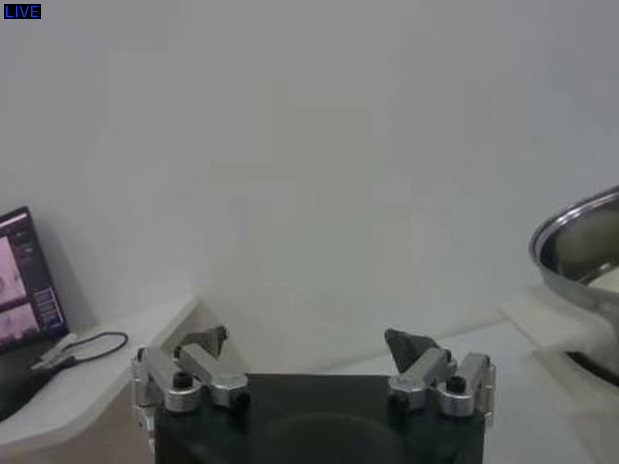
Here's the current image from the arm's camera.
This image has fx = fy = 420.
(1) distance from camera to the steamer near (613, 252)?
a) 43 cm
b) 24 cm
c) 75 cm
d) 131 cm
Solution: a
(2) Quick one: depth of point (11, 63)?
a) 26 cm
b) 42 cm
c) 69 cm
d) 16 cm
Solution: c
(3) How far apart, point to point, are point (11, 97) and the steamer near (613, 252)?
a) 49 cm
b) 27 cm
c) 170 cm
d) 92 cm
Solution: d
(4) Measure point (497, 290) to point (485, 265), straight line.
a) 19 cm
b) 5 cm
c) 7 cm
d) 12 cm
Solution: b
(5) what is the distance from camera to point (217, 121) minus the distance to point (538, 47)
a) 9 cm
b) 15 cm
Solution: a
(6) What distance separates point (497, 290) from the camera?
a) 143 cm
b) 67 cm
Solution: b
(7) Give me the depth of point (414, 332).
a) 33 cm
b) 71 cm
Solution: b
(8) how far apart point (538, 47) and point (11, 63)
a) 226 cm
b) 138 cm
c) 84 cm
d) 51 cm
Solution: c
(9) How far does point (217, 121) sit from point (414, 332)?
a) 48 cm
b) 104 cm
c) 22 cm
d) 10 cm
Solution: a
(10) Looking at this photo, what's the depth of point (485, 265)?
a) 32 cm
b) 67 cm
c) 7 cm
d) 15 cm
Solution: b
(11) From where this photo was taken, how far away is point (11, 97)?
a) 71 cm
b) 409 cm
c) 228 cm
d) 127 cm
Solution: a
